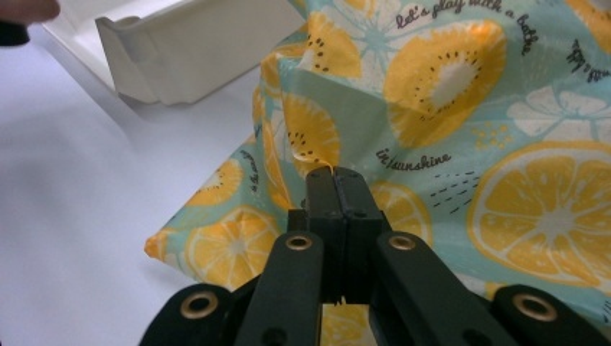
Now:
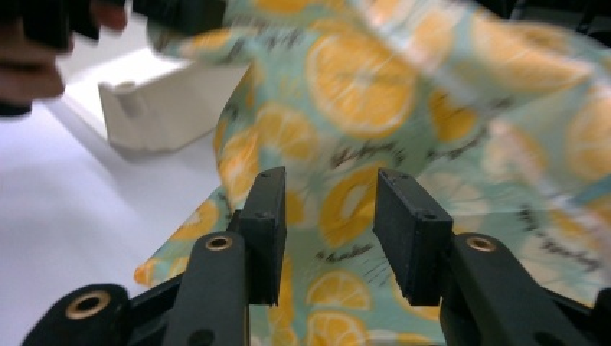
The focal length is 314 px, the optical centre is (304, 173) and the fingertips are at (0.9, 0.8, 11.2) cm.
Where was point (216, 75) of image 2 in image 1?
[234, 9]
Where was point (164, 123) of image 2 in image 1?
[178, 71]
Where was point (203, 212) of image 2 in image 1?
[224, 173]
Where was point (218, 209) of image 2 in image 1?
[241, 170]
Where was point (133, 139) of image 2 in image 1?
[144, 90]
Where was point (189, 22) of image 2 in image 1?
out of view
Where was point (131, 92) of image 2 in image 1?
[135, 30]
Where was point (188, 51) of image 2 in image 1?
out of view
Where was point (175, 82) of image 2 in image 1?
[184, 16]
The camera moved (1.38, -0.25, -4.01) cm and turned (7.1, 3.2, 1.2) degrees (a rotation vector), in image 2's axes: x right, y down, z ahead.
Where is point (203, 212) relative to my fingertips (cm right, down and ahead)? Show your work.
In image 1: (224, 173)
Lens distortion: small
Without the rotation = (224, 173) rotated by (-7.1, -3.2, -1.2) degrees = (205, 214)
Parallax in x = 205 - 203 = 2 px, too small to triangulate
Depth ≈ 22.1 cm
Right of the camera = (x - centre x) · depth / focal length = (203 - 304) · 22.1 / 314 = -7.1 cm
Down from the camera = (y - centre y) · depth / focal length = (212 - 173) · 22.1 / 314 = 2.7 cm
From the fingertips = (right, down, depth) - fingertips = (-7.1, 2.7, 22.1) - (0.9, 0.8, 11.2) = (-8.0, 1.9, 10.9) cm
Would closing now pinch that exact spot? no
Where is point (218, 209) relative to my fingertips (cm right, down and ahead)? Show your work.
In image 1: (241, 170)
Lens distortion: small
Without the rotation = (241, 170) rotated by (-7.1, -3.2, -1.2) degrees = (222, 211)
Parallax in x = 222 - 218 = 4 px, too small to triangulate
Depth ≈ 22.1 cm
Right of the camera = (x - centre x) · depth / focal length = (218 - 304) · 22.1 / 314 = -6.1 cm
Down from the camera = (y - centre y) · depth / focal length = (209 - 173) · 22.1 / 314 = 2.5 cm
From the fingertips = (right, down, depth) - fingertips = (-6.1, 2.5, 22.1) - (0.9, 0.8, 11.2) = (-7.0, 1.7, 10.9) cm
Would closing now pinch that exact spot? no
